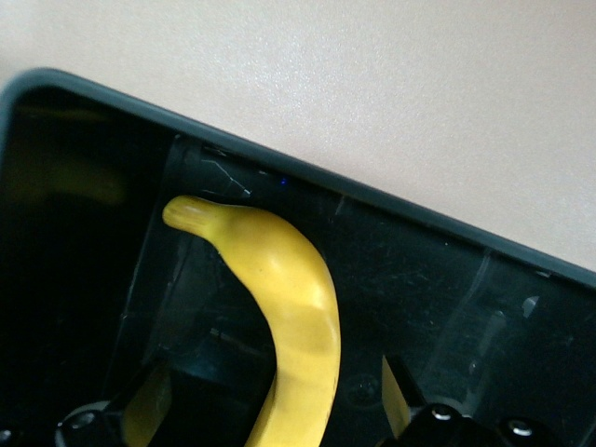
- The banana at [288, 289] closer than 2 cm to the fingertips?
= Nope.
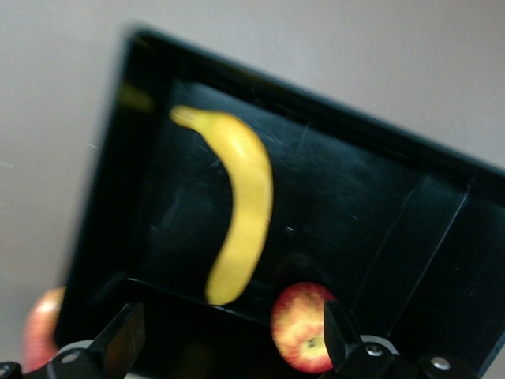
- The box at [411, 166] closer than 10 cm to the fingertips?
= Nope.
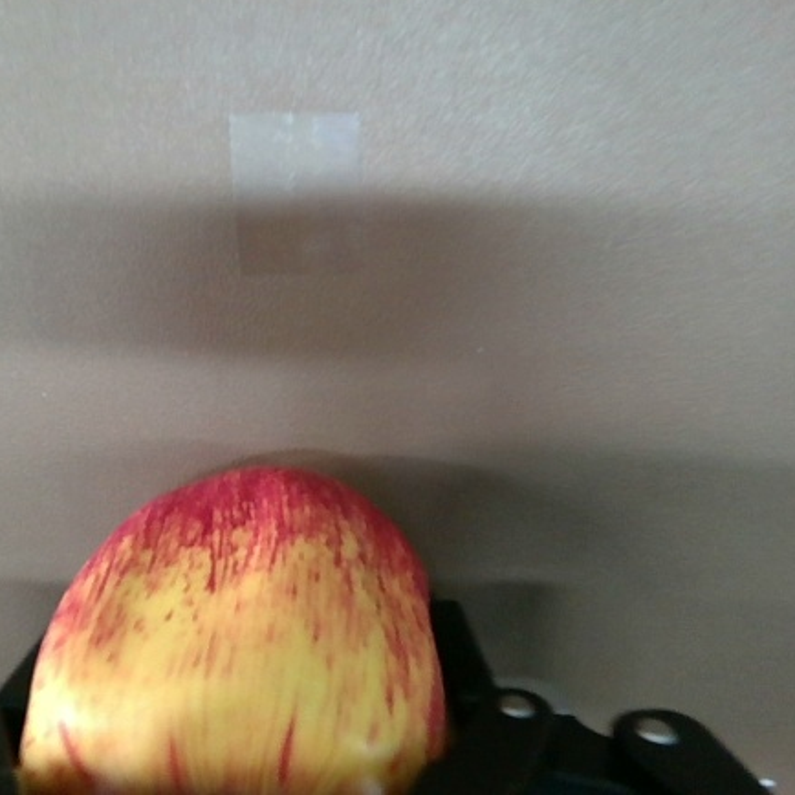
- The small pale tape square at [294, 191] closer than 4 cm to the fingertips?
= Nope.
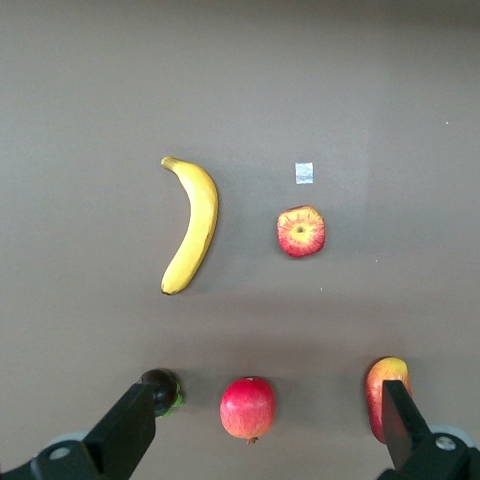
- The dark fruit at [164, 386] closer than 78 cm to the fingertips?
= Yep.
